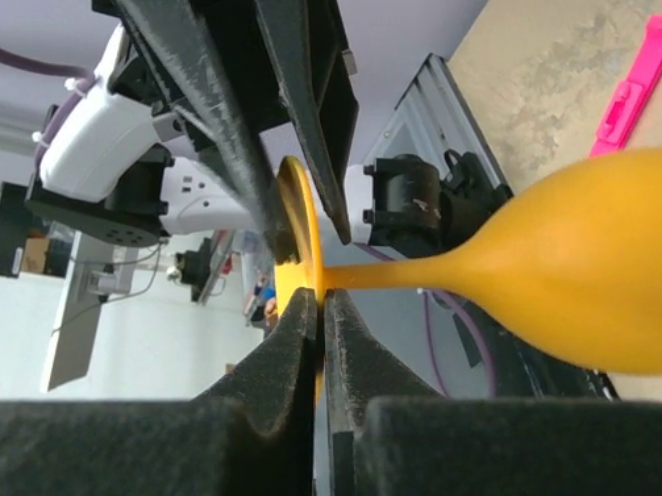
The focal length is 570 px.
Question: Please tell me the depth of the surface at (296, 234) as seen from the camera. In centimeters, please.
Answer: ~15.6 centimeters

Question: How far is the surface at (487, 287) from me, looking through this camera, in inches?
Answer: ~6.3 inches

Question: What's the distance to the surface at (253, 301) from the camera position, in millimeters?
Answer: ~1336 millimeters

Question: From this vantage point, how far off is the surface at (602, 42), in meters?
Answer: ~0.516 meters

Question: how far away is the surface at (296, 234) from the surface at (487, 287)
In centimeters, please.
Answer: ~5.5 centimeters

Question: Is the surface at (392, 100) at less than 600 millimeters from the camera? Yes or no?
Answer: no

